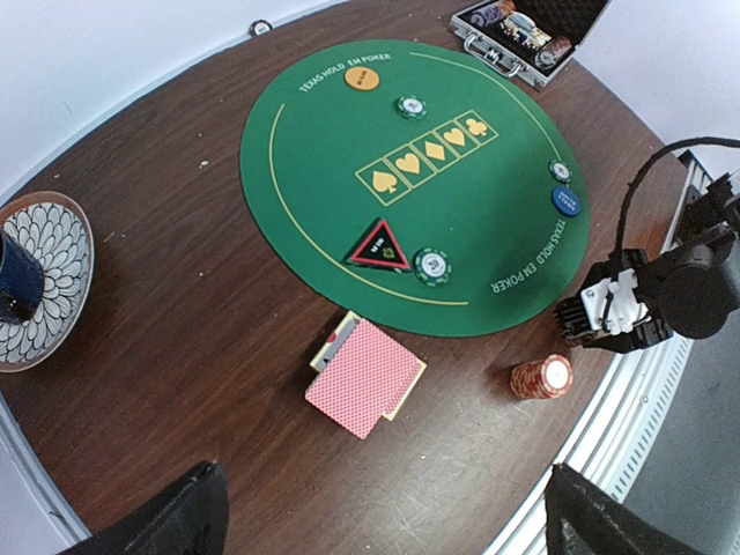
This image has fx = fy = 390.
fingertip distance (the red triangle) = 0.340 meters
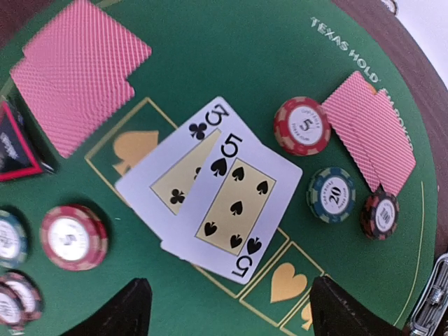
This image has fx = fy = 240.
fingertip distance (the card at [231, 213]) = 0.060 meters
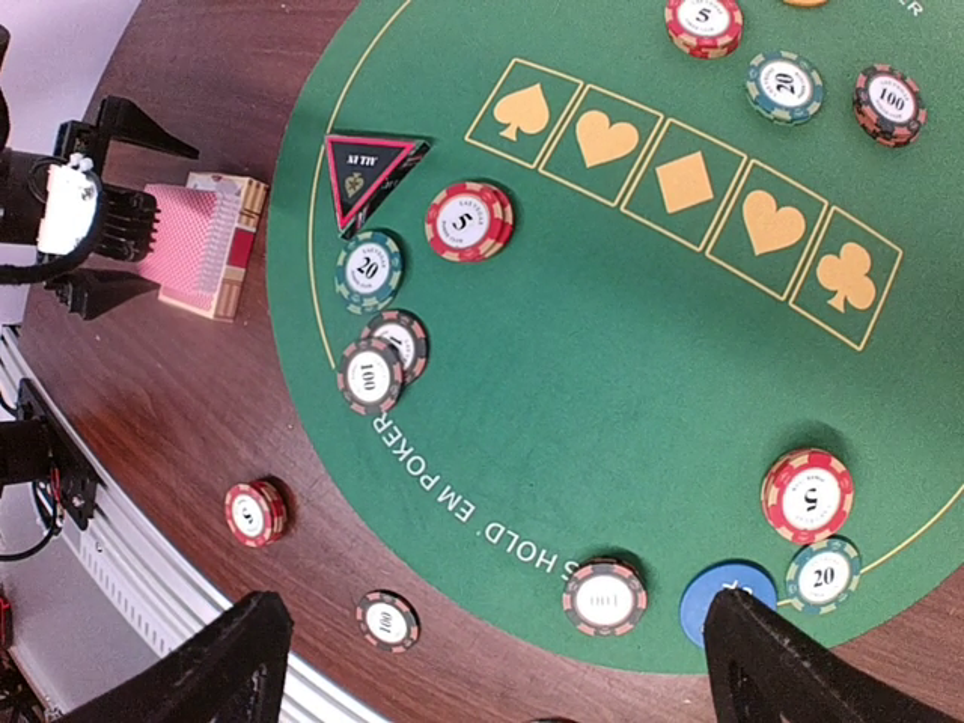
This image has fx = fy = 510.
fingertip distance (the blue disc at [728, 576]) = 0.165 meters
